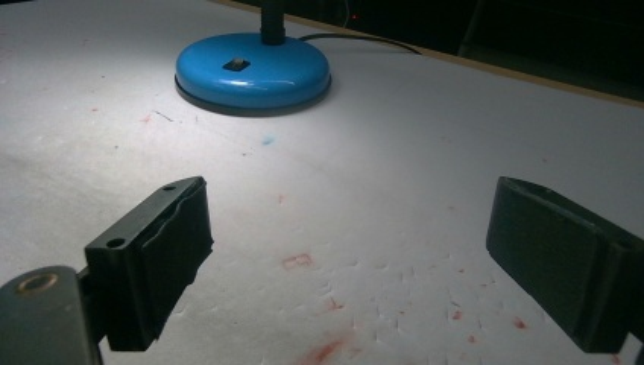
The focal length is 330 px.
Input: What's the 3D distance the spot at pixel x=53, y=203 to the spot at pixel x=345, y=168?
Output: 16.7 centimeters
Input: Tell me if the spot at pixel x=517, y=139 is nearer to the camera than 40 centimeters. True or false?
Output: true
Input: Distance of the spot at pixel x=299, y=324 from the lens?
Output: 13.5 centimeters
